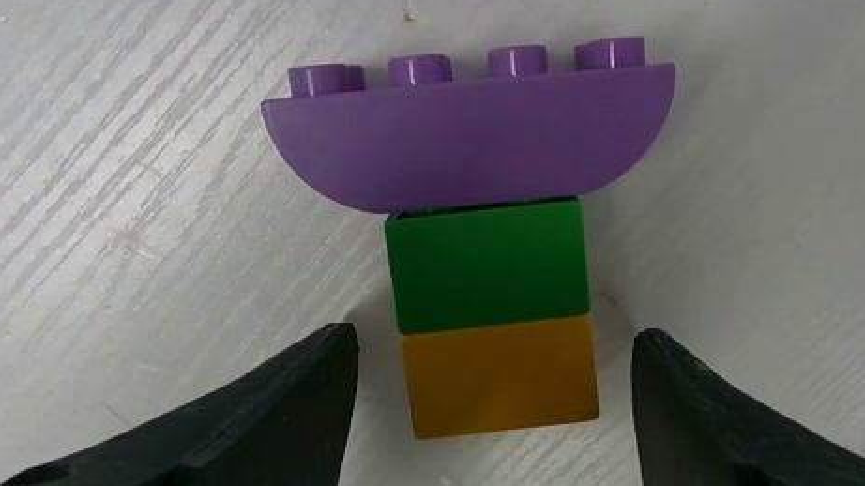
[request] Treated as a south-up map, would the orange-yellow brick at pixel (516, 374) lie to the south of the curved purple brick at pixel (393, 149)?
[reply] no
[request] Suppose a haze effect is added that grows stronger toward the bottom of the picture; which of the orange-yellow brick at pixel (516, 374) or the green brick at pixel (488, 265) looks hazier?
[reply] the orange-yellow brick
